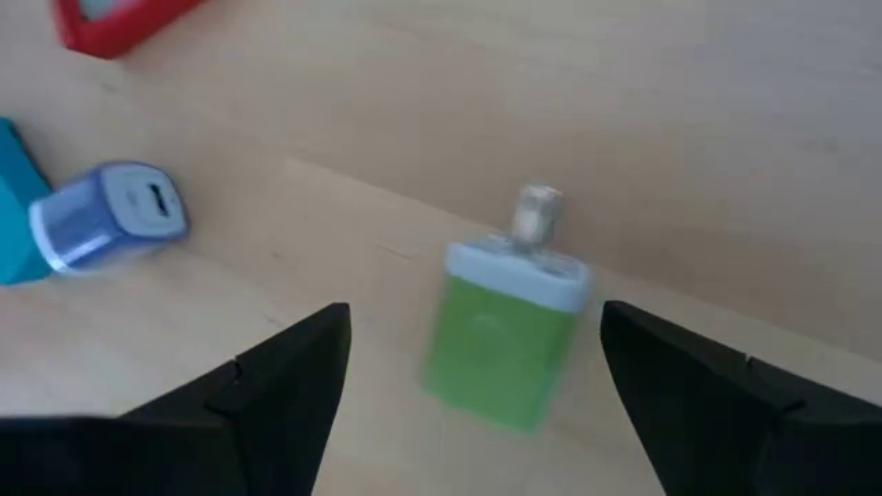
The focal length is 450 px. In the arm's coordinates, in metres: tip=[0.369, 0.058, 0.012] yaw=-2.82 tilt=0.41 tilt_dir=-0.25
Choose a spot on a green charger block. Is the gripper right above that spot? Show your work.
Green charger block: at (499, 335)
Spot straight below the gripper: (483, 323)
Gap right in the picture ≈ 0.005 m
Gap up in the picture ≈ 0.000 m
Picture right, in the arm's axes = (cos(yaw), sin(yaw)) = (cos(-2.82), sin(-2.82)) = (-0.949, -0.316)
Picture up, in the arm's axes = (-sin(yaw), cos(yaw)) = (0.316, -0.949)
Move = gap right · picture right + gap up · picture up = 0.005 · (-0.949, -0.316) + 0.000 · (0.316, -0.949) = (-0.005, -0.002) m
New position = tip + move = (0.369, 0.058) + (-0.005, -0.002) = (0.364, 0.056) m
Distance to move = √((-0.005)² + (-0.002)²) = 0.005 m
Lined up (within 0.02 m)? 0.005 < 0.02, so yes
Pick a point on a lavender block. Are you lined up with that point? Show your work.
Lavender block: at (108, 217)
Spot straight below the gripper: (483, 323)
Gap right in the picture ≈ -0.121 m
Gap up in the picture ≈ 0.023 m
Picture right, in the arm's axes = (cos(yaw), sin(yaw)) = (cos(-2.82), sin(-2.82)) = (-0.949, -0.316)
Picture up, in the arm's axes = (-sin(yaw), cos(yaw)) = (0.316, -0.949)
Move = gap right · picture right + gap up · picture up = -0.121 · (-0.949, -0.316) + 0.023 · (0.316, -0.949) = (0.122, 0.016) m
New position = tip + move = (0.369, 0.058) + (0.122, 0.016) = (0.491, 0.074) m
Distance to move = √(0.122² + 0.016²) = 0.123 m
Lined up (within 0.02 m)? 0.123 ≥ 0.02, so no
